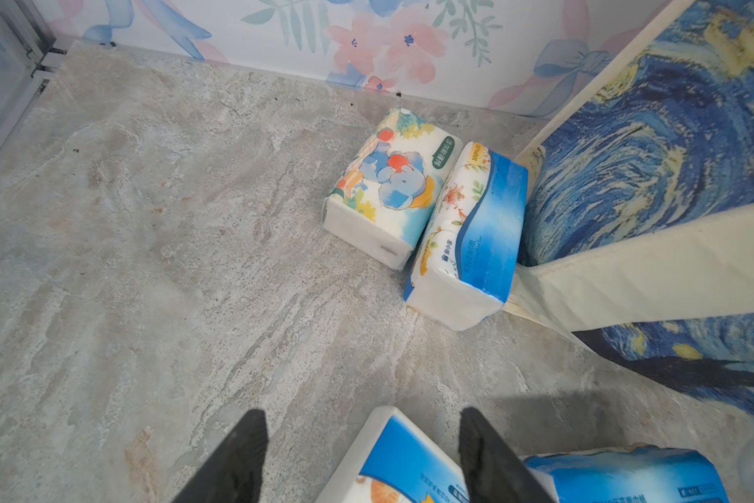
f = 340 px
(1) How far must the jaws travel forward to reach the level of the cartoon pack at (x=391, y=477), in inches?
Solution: 2 in.
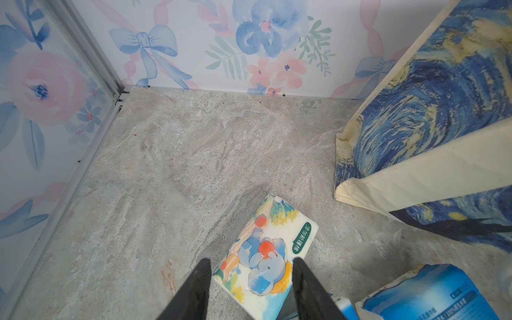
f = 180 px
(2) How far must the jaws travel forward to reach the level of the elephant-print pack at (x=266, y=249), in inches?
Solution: 4 in.
